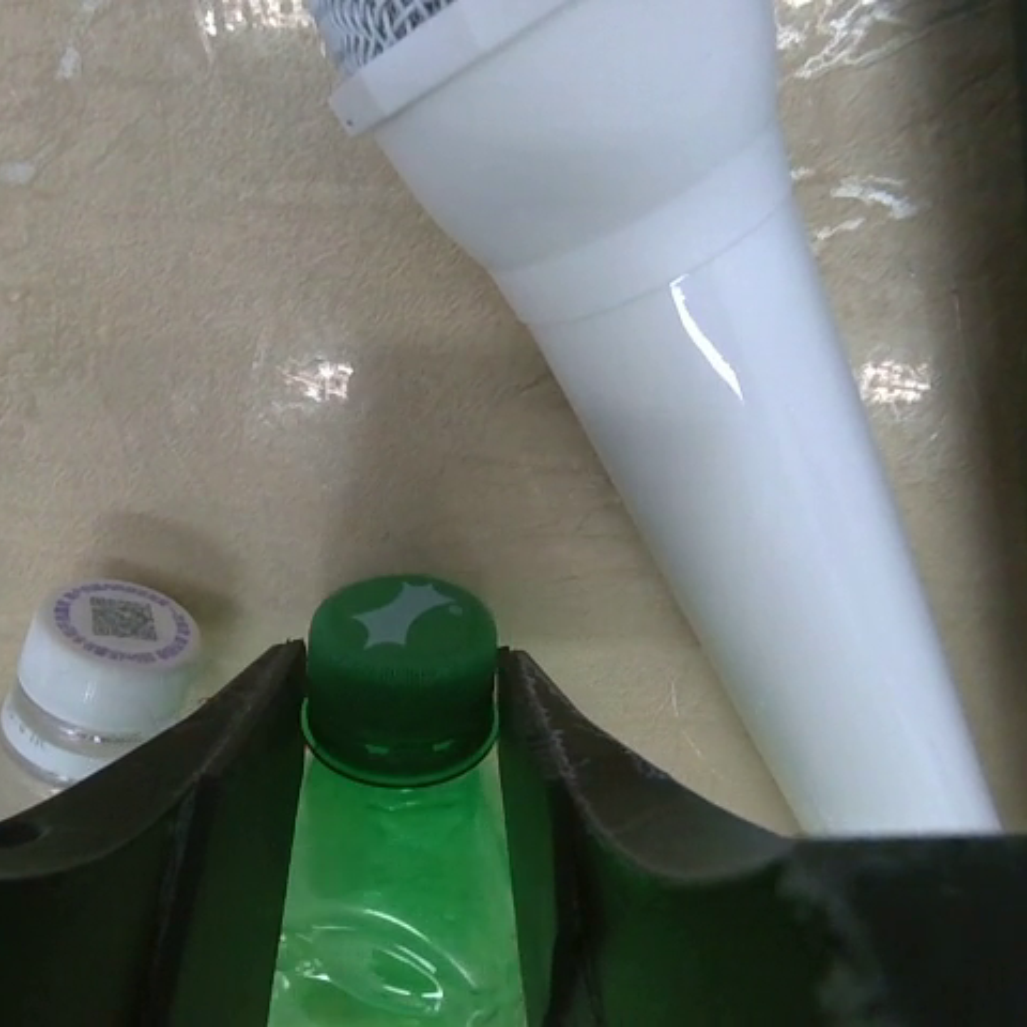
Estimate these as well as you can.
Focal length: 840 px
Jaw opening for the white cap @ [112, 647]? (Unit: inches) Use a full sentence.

The physical width of the white cap @ [112, 647] comes out to 1.1 inches.

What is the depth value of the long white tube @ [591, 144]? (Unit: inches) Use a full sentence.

The z-distance from the camera to the long white tube @ [591, 144] is 3.2 inches.

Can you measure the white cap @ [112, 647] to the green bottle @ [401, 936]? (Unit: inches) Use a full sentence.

The segment joining the white cap @ [112, 647] and the green bottle @ [401, 936] has a length of 2.8 inches.

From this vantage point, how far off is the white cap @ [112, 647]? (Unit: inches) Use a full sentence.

The estimated depth of the white cap @ [112, 647] from the camera is 5.6 inches.

